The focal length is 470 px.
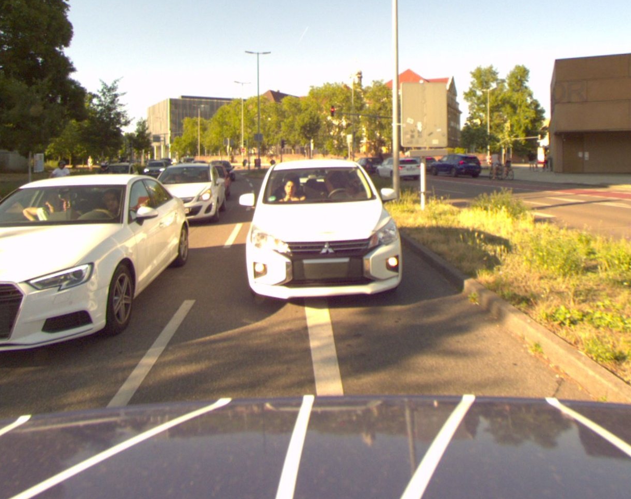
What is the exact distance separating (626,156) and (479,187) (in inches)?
619

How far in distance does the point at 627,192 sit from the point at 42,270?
21626 millimetres

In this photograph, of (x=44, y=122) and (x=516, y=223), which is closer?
(x=516, y=223)

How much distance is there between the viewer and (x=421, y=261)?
22.7 ft

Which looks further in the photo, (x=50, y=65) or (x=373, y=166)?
(x=373, y=166)

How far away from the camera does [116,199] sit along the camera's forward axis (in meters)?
5.20

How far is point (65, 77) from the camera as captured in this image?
30501mm

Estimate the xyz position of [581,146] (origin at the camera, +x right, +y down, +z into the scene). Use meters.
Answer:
(18.71, -7.23, 32.77)

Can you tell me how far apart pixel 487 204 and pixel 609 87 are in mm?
24307

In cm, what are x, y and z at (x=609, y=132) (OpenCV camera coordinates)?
(2014, -802, 3173)

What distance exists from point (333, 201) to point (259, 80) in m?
42.9

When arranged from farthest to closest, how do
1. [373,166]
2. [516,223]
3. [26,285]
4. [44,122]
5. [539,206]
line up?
[373,166], [44,122], [539,206], [516,223], [26,285]

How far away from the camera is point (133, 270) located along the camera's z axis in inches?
190

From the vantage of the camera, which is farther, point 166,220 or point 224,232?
point 224,232

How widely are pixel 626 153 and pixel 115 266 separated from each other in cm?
3622

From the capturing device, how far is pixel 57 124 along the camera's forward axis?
21.2 metres

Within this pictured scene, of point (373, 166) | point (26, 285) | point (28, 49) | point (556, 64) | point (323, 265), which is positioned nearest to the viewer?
point (26, 285)

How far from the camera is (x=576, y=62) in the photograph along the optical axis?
28.7 m

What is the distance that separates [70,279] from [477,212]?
9.07 meters

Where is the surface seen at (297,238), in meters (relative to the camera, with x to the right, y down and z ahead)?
(-0.18, -0.13, 4.84)

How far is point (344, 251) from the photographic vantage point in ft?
15.4

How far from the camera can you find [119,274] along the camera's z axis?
4.40 m

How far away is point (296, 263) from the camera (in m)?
4.68
